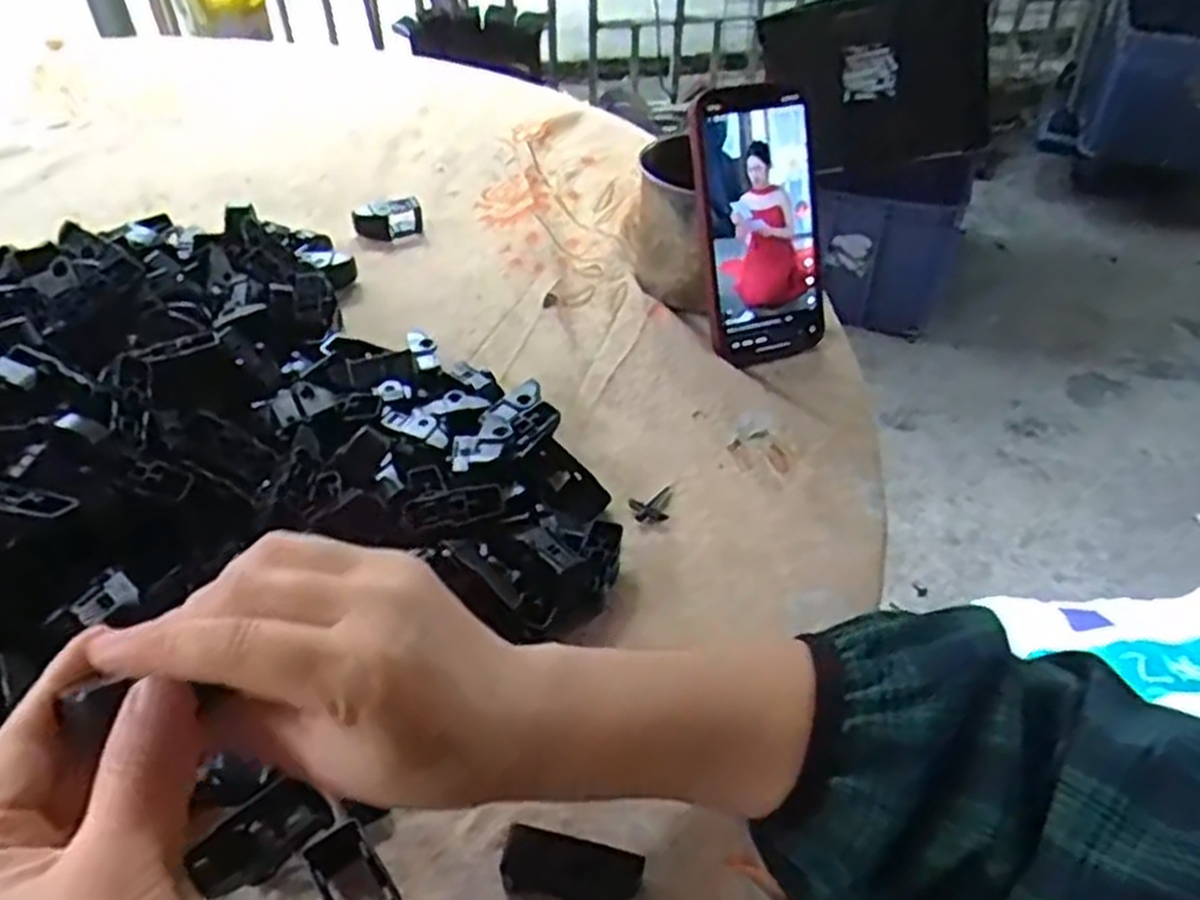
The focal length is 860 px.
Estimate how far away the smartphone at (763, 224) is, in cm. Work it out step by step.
Edge pixels: (743, 84), (771, 360)
Physical span across the line of sight ≈ 16.6 cm
Span in the image = sqrt((771 - 743)^2 + (360 - 84)^2) = 277 px
Depth = focal length * physical span / span in the image = 860 * 16.6 / 277 = 51.5 cm
